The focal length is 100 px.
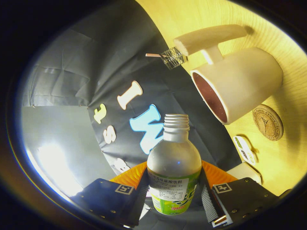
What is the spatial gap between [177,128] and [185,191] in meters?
0.084

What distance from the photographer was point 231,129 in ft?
1.146

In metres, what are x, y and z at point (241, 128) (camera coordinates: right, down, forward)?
(0.277, 0.049, 0.245)

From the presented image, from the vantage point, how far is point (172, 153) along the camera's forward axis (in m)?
0.091

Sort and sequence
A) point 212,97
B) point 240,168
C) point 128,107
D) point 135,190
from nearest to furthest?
point 135,190, point 212,97, point 240,168, point 128,107

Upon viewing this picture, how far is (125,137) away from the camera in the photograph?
35.39 inches

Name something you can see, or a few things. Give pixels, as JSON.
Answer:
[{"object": "round brown cork coaster", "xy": [268, 122]}, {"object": "pale wooden table", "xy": [298, 83]}, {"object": "baguette-shaped loaf", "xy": [210, 37]}]

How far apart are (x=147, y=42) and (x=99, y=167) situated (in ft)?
5.459

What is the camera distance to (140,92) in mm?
818

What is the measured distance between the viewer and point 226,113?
0.226ft

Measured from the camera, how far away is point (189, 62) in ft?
1.324

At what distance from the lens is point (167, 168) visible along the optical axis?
3.33 inches

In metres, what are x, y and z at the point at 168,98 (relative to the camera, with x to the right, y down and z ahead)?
(0.095, -0.130, 0.692)

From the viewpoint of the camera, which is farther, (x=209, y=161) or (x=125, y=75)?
(x=125, y=75)

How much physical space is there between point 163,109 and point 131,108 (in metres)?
0.298

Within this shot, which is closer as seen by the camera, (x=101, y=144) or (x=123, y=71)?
(x=123, y=71)

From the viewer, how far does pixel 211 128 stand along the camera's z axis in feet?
1.761

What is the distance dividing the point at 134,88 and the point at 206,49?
84.3cm
